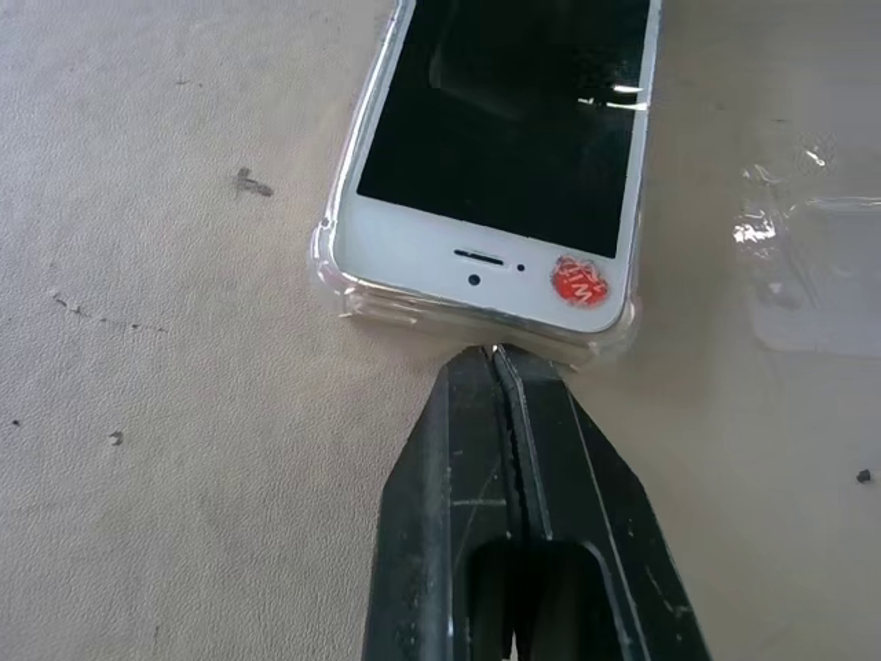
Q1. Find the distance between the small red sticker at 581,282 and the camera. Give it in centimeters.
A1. Roughly 10.2 centimeters.

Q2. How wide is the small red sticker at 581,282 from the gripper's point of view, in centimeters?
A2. Looks like 1.1 centimeters.

